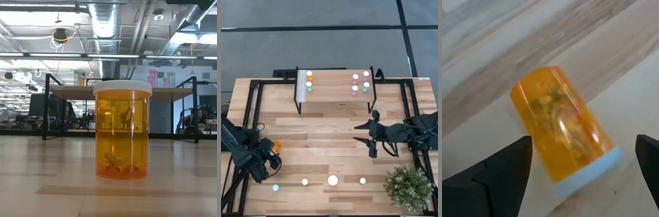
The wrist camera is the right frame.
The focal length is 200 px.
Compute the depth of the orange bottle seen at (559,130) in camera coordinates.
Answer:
108mm
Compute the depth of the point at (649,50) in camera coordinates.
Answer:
149mm
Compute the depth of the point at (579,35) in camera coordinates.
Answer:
155mm
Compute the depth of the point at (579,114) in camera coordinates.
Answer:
110mm
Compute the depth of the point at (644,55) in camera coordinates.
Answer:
148mm
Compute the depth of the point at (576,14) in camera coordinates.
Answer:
159mm
